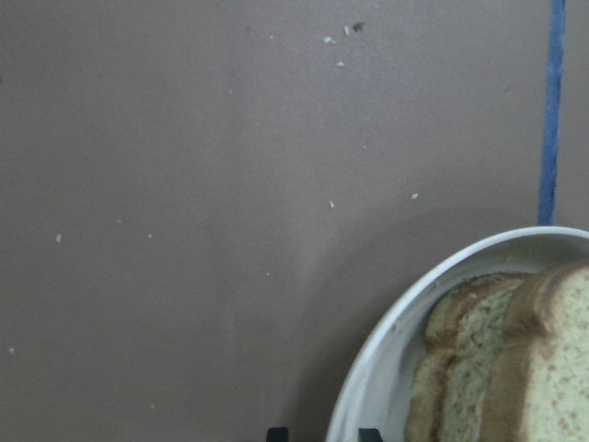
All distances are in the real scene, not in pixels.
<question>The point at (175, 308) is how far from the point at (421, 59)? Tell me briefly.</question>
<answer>Roughly 15.3 cm in a straight line.</answer>
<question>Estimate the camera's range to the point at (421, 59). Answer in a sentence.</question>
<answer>The point at (421, 59) sits about 19.6 cm away.</answer>
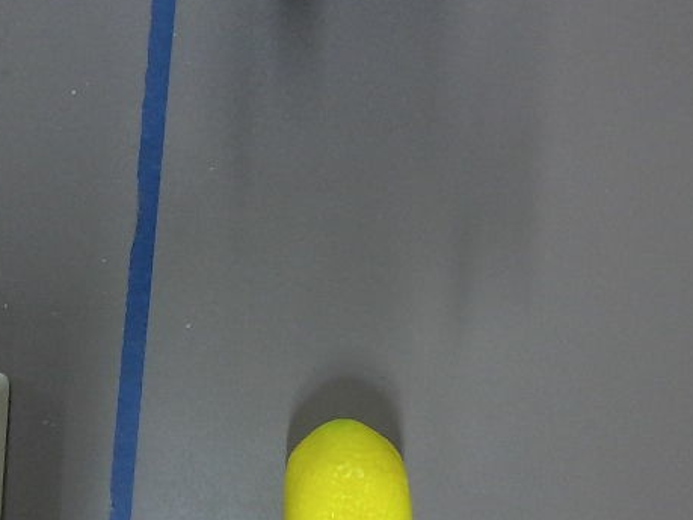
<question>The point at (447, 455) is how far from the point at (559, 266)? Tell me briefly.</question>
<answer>Roughly 9.9 cm in a straight line.</answer>
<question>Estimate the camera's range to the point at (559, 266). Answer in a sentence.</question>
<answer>The point at (559, 266) sits about 31.9 cm away.</answer>
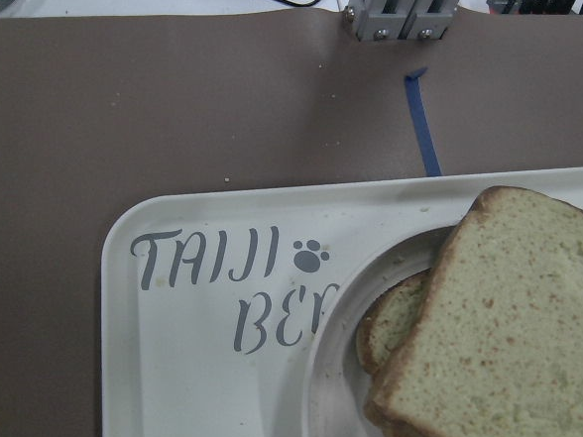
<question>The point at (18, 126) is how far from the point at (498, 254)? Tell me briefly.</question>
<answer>Roughly 27.0 cm in a straight line.</answer>
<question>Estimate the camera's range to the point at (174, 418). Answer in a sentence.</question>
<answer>The point at (174, 418) sits about 21.8 cm away.</answer>
